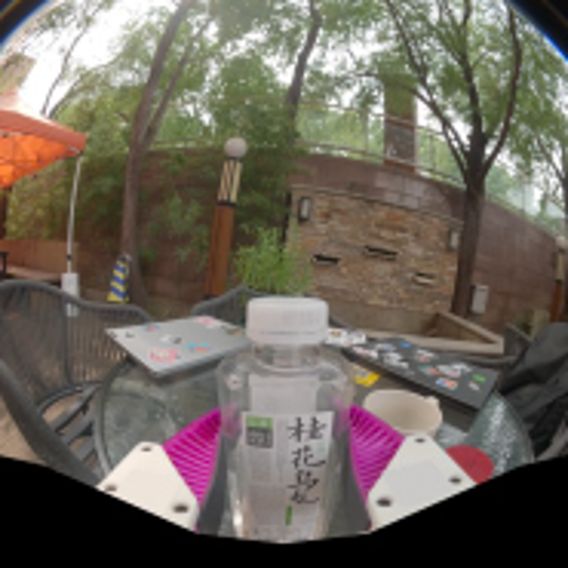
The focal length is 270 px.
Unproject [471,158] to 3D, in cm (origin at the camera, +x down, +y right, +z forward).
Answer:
(-179.6, 257.9, 269.3)

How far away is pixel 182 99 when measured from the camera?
2699 millimetres

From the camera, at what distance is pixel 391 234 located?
325.6 cm

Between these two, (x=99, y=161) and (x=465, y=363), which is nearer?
(x=465, y=363)

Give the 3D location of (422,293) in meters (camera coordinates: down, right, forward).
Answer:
(0.103, 1.877, 3.310)

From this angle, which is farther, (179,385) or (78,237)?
(78,237)

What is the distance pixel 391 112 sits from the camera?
2.993 m

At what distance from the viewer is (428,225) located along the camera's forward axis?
3194 millimetres

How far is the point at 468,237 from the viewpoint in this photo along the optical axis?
9.964 ft

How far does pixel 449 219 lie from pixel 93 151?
4.981 metres

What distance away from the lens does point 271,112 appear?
280.6 centimetres

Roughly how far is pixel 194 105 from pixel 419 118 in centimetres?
309.8

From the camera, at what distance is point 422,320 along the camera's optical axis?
131.83 inches

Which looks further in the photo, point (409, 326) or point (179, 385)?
point (409, 326)

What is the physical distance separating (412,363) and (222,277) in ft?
7.711

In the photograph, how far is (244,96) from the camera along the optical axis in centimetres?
273.2

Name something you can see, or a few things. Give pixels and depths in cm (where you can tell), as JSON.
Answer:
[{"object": "dark metal chair", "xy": [41, 357]}, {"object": "brick wall", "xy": [400, 241], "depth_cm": 325.6}, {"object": "orange umbrella", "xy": [1, 148]}, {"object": "dark bag", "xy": [557, 379]}, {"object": "glass table", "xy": [142, 397]}, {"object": "clear plastic water bottle", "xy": [287, 412]}]

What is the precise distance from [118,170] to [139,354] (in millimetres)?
3236
